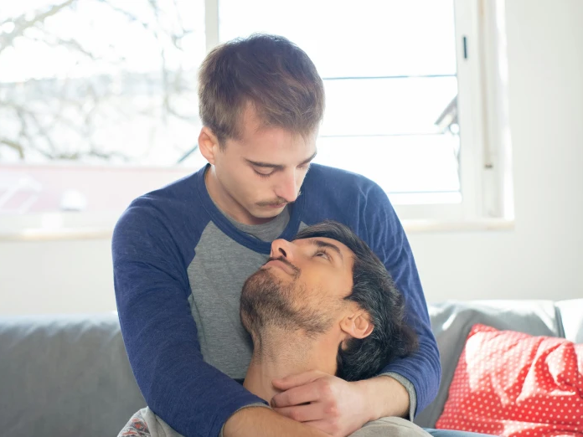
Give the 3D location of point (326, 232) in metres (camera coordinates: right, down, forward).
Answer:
(0.08, 0.03, 1.61)

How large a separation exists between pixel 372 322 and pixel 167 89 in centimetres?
211

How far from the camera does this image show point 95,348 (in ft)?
8.17

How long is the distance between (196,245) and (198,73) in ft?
1.32

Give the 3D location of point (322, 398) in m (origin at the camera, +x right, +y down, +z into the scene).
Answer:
(0.05, 0.32, 1.24)

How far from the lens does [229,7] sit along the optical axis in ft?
10.8

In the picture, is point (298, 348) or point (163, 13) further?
point (163, 13)

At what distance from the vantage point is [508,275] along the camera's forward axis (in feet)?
9.87

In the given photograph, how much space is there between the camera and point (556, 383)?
2267mm

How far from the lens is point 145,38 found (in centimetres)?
328

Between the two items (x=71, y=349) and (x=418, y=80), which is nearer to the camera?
(x=71, y=349)

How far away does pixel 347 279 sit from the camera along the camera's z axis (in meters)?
1.52

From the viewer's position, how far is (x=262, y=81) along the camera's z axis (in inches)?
57.2

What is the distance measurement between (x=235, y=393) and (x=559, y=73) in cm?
243

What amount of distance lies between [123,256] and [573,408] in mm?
1529

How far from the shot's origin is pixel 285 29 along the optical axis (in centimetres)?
331

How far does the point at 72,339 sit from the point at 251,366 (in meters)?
1.23

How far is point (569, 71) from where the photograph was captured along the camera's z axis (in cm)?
307

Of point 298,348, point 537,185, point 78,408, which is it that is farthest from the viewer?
point 537,185

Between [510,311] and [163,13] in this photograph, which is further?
[163,13]

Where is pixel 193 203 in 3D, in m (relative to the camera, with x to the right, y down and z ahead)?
(-0.24, -0.04, 1.69)

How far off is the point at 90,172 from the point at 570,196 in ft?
7.08

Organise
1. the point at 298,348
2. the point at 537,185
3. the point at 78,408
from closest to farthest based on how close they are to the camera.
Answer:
the point at 298,348 < the point at 78,408 < the point at 537,185
